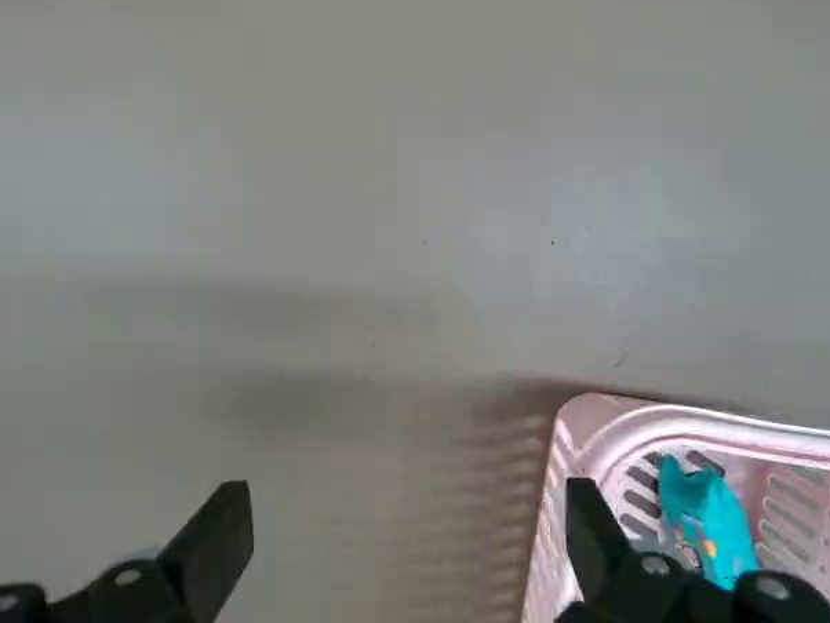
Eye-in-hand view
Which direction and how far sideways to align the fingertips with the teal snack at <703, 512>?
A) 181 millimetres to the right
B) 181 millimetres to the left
A
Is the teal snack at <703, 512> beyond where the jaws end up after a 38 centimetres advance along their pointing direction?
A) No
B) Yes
A
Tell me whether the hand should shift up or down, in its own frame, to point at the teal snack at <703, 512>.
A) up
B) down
B
